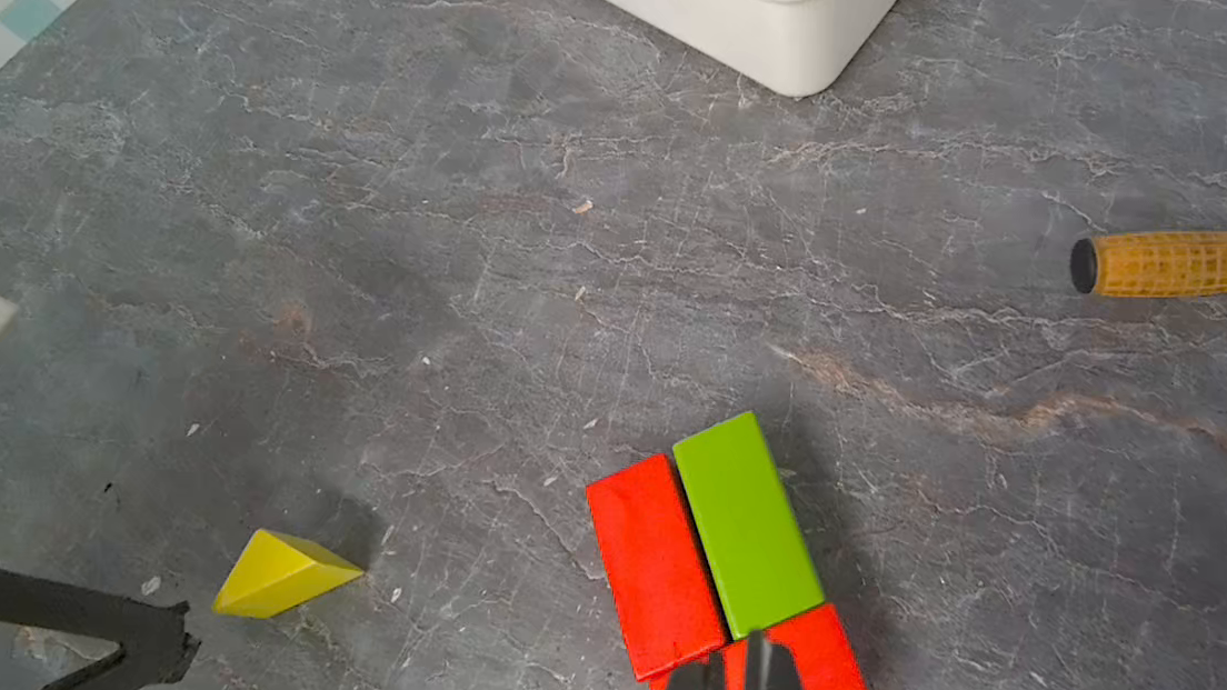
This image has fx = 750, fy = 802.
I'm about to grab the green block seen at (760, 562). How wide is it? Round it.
0.03 meters

